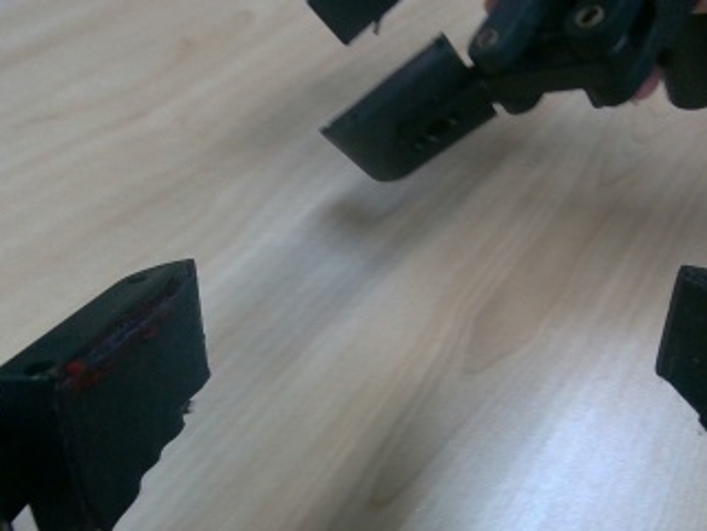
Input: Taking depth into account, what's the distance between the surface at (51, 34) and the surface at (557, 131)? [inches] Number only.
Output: 10.9
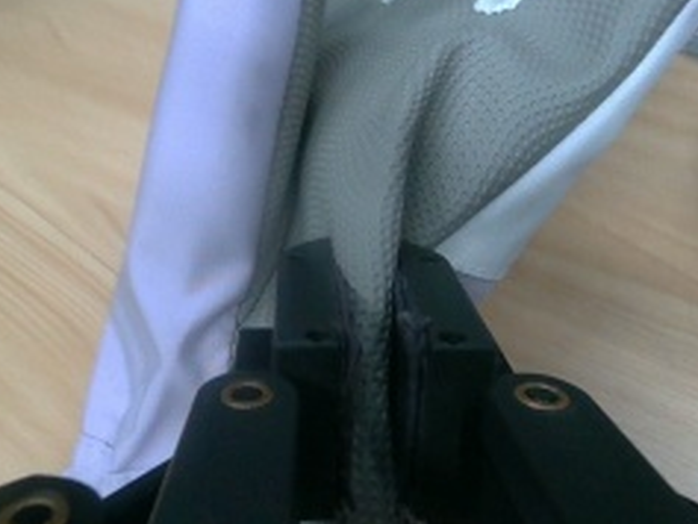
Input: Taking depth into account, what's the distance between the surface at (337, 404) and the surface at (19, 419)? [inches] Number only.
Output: 5.7
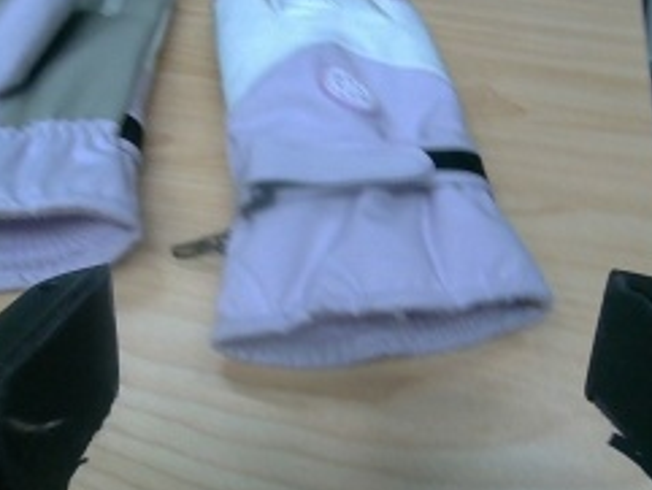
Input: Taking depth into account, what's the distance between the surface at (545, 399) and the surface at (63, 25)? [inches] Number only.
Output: 11.3
